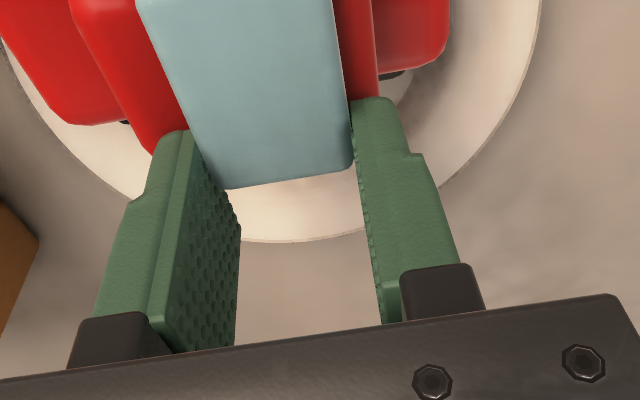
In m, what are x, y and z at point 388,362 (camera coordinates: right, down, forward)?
(0.009, 0.020, 0.063)

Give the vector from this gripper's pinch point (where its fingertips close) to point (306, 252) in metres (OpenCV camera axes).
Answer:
(0.001, 0.037, 0.150)

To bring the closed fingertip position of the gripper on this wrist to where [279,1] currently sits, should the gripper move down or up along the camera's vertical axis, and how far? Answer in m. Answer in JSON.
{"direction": "up", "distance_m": 0.027}

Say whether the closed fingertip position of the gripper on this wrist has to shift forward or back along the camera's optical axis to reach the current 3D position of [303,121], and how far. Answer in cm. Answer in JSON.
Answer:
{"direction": "back", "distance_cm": 2.3}

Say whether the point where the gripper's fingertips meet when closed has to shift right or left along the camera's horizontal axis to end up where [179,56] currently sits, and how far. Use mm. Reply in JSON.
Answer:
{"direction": "left", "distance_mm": 18}

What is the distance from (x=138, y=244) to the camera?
9.4cm

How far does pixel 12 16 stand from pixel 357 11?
0.086 metres

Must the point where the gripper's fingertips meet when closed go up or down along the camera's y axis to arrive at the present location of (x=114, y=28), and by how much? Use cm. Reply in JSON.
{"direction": "up", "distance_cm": 2.7}

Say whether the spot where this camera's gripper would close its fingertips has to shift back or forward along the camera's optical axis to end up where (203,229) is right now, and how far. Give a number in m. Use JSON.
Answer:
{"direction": "back", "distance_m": 0.022}

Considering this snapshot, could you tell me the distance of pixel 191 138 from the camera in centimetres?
11.6

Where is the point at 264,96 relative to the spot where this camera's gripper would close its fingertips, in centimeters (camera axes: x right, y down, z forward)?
(-0.3, -1.4, -2.9)

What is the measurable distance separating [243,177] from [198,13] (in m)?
0.040

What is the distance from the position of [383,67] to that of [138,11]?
0.237ft

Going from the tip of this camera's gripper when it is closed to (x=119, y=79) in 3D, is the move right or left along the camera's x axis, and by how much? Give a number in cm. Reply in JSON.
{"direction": "left", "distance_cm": 3.5}

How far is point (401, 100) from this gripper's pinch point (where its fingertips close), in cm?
8.3

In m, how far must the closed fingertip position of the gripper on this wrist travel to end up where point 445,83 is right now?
0.084

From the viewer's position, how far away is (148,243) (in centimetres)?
9.3

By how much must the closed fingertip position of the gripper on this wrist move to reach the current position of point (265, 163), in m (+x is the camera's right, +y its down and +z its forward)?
(-0.004, -0.001, -0.016)

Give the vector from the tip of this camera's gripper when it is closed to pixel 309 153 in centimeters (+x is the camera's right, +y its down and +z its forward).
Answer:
(0.6, -0.3, -1.7)

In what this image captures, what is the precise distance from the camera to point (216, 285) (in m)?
0.111
